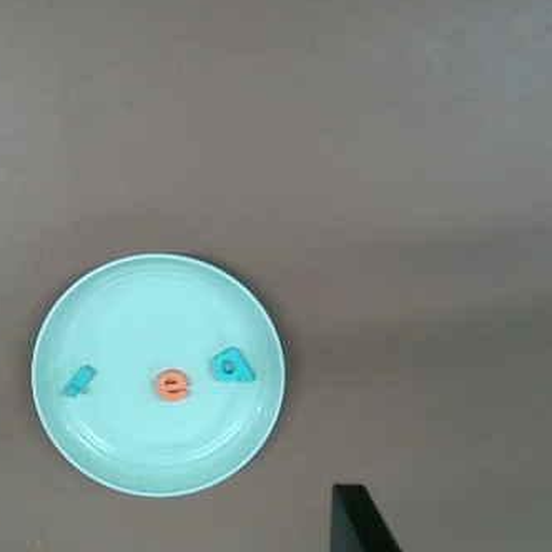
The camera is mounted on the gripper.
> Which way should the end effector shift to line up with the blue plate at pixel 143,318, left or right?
Left.
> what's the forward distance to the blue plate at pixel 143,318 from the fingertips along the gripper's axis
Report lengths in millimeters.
Roughly 353 mm.
